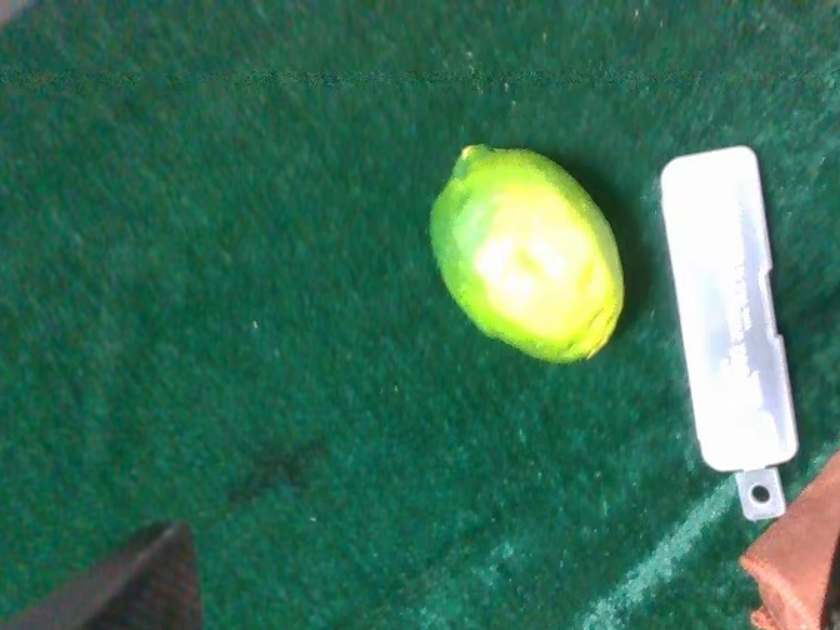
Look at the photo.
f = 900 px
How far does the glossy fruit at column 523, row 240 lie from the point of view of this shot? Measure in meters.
Somewhere near 0.314 m.
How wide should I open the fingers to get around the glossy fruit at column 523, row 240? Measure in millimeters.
78 mm, roughly.
